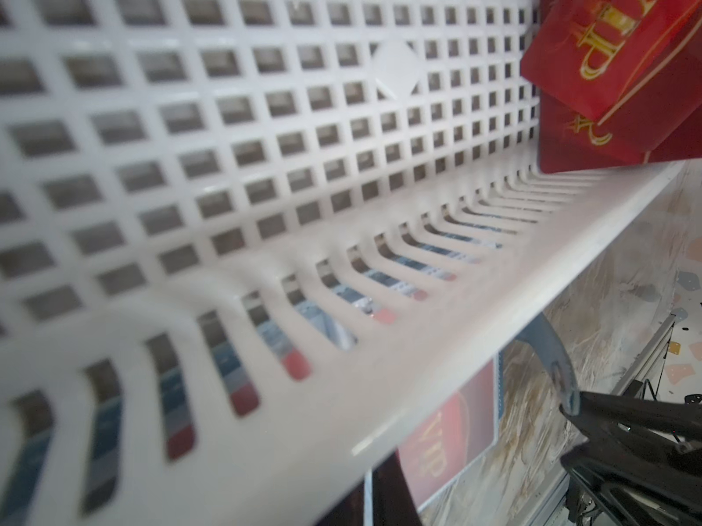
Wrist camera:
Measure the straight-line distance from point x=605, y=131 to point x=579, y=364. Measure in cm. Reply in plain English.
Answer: Measured point to point, point x=605, y=131 and point x=579, y=364 are 18.9 centimeters apart.
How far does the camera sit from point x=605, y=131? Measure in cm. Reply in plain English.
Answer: The distance from the camera to point x=605, y=131 is 10.6 centimeters.
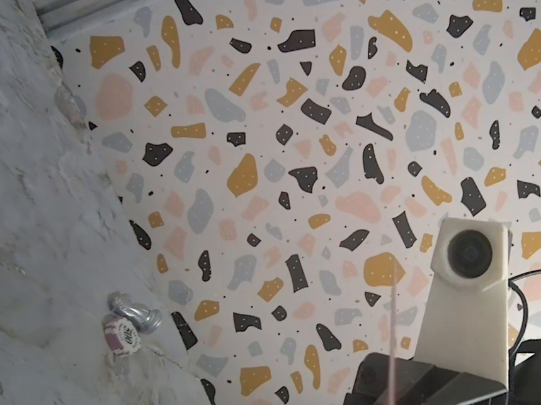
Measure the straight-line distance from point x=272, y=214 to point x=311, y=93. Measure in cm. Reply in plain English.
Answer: Measured point to point, point x=272, y=214 and point x=311, y=93 are 18.5 centimeters apart.
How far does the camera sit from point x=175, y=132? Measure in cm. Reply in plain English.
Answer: The distance from the camera to point x=175, y=132 is 72.2 centimeters.
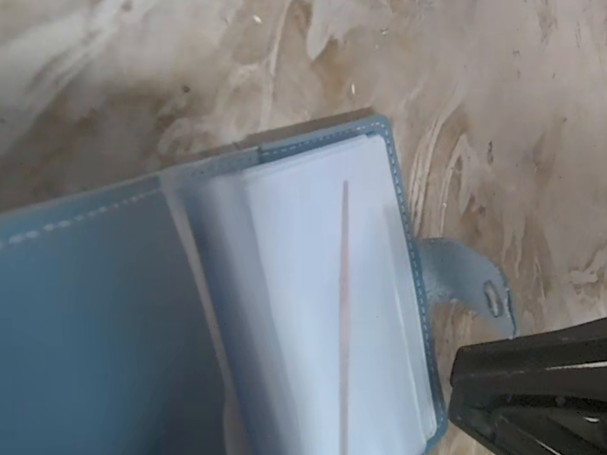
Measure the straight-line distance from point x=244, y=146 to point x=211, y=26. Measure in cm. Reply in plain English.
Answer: Measured point to point, point x=244, y=146 and point x=211, y=26 are 2.7 centimeters apart.
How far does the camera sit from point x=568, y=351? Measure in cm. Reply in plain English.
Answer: The distance from the camera to point x=568, y=351 is 18.0 centimeters.
